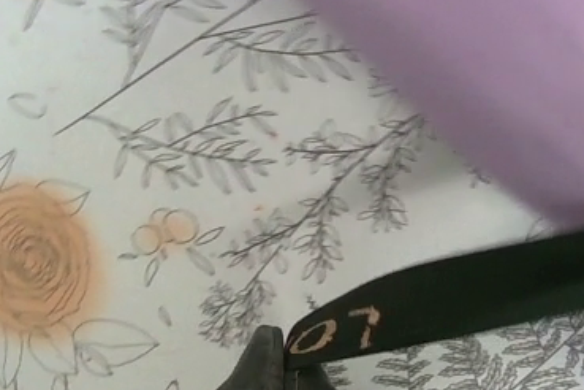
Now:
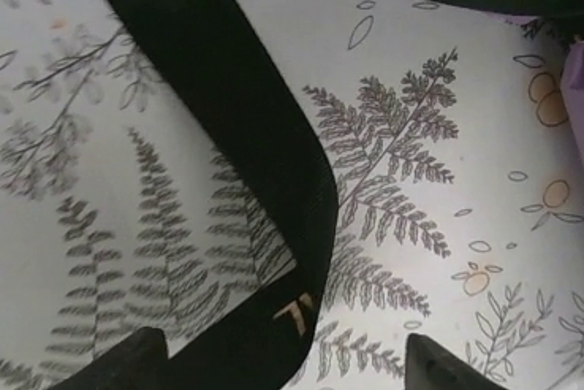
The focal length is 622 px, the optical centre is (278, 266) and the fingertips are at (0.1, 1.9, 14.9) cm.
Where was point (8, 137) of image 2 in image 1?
[210, 294]
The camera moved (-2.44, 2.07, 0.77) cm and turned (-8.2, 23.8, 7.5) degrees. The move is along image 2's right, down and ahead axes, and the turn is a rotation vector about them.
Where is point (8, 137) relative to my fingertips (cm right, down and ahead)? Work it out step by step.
In image 1: (210, 294)
Lens distortion: small
Corrected for the turn = (210, 294) rotated by (8.2, -23.8, -7.5) degrees = (-83, 230)
Shift in y = 230 - 137 = 93 px
Pixels from centre = 230 - 266 = -36 px
Depth = (focal length · move down - pixels from centre · move ahead) / shift = (622 · 2.07 - (-36) · 0.77) / 93 = (1287.54 - (-27.72)) / 93 = 1315.26 / 93 = 14.1 cm
Right of the camera = (x - centre x) · depth / focal length = (8 - 278) · 14.1 / 622 = -6.1 cm
Down from the camera = (y - centre y) · depth / focal length = (137 - 266) · 14.1 / 622 = -2.9 cm
Offset = (right, down, depth) - fingertips = (-6.1, -2.9, 14.1) - (0.1, 1.9, 14.9) = (-6.2, -4.8, -0.8) cm
Would the fingertips close on that exact spot? no
